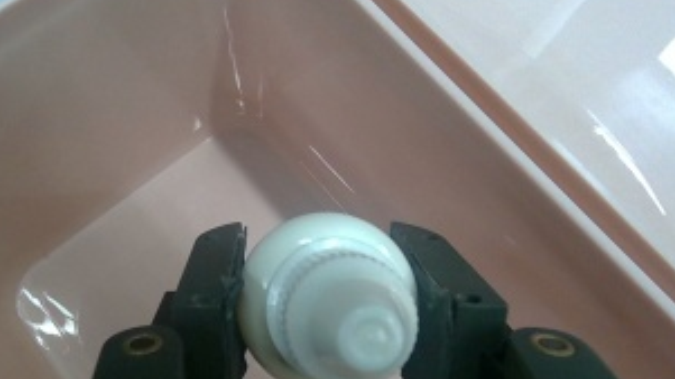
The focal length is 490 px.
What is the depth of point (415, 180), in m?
0.166
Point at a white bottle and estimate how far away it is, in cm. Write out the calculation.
Pixel: (328, 303)
Endpoints: (241, 304), (415, 304)
Apparent size = 415 - 241 = 174 px
Actual size ≈ 2.9 cm
Distance from the camera = focal length * actual size / apparent size = 490 * 2.9 / 174 = 8.2 cm
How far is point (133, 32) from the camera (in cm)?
15.4
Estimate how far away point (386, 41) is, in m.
0.131
